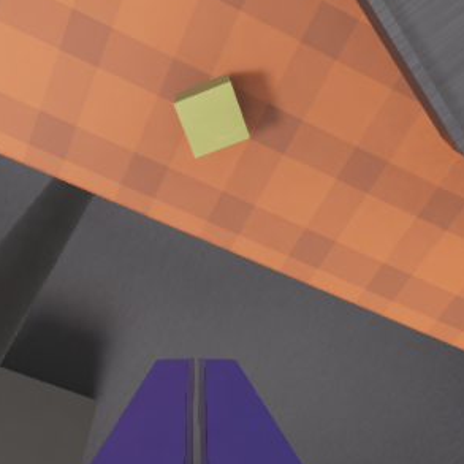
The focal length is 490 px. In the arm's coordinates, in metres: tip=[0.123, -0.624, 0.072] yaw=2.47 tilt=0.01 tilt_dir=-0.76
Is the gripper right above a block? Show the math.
Block: at (211, 116)
Going straight down, the gripper lands at: (199, 179)
Gap right in the picture ≈ 0.004 m
Gap up in the picture ≈ 0.032 m
Picture right, in the arm's axes = (cos(yaw), sin(yaw)) = (cos(2.47), sin(2.47)) = (-0.783, 0.622)
Picture up, in the arm's axes = (-sin(yaw), cos(yaw)) = (-0.622, -0.783)
Move = gap right × picture right + gap up × picture up = 0.004 × (-0.783, 0.622) + 0.032 × (-0.622, -0.783) = (-0.023, -0.023) m
Goal = tip + move = (0.123, -0.624) + (-0.023, -0.023) = (0.100, -0.647) m
Distance to move = √((-0.023)² + (-0.023)²) = 0.033 m
Lined up (within 0.02 m)? 0.033 ≥ 0.02, so no
